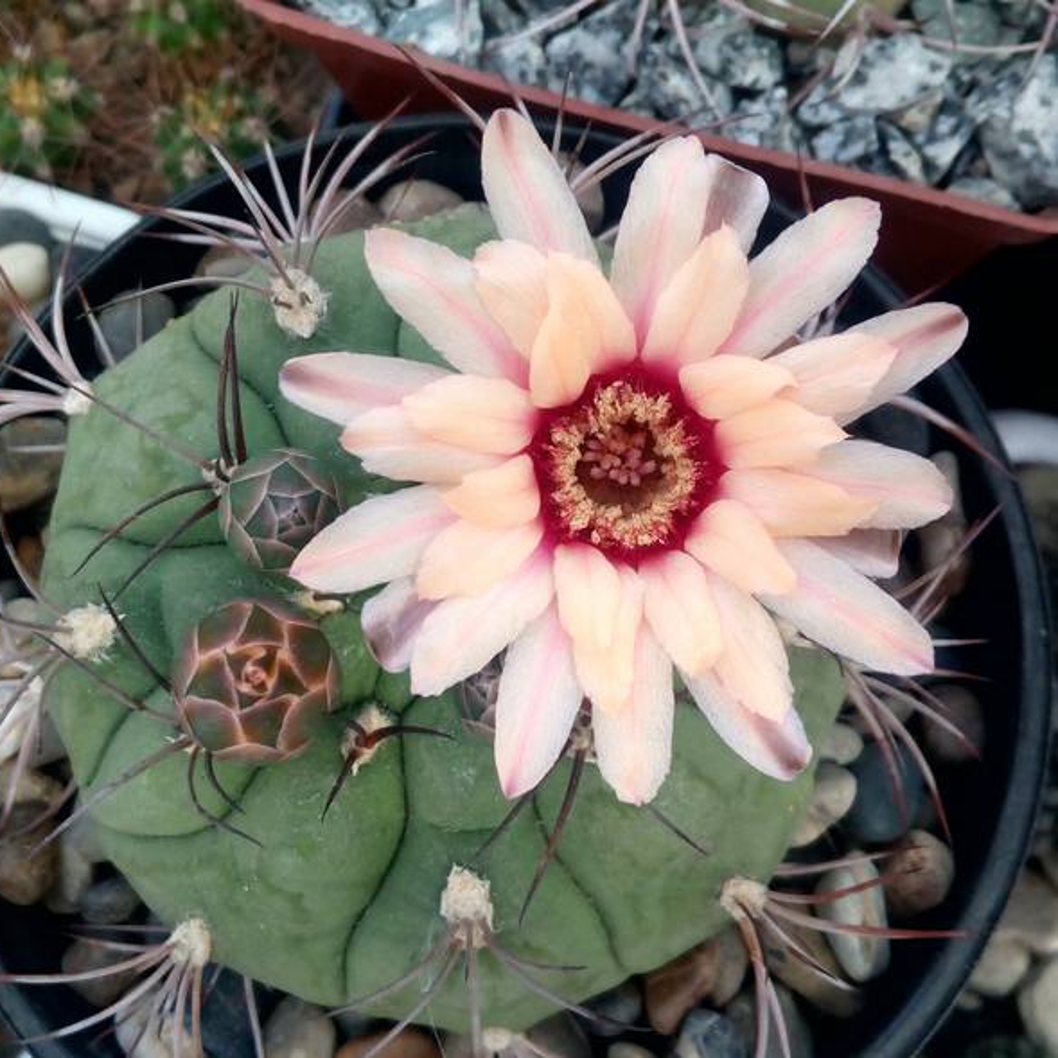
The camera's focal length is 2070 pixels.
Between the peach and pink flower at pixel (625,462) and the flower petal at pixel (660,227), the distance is 2.3 cm.
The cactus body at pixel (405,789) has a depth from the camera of 20.4 cm.
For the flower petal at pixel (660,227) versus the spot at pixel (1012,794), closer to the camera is the flower petal at pixel (660,227).
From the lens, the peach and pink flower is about 18.3 cm away.
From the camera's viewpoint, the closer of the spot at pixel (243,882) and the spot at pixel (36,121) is the spot at pixel (243,882).
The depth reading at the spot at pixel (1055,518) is 30.0 cm.
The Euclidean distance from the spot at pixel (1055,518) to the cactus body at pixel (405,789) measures 13.7 cm.
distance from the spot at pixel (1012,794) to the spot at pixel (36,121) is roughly 16.7 cm
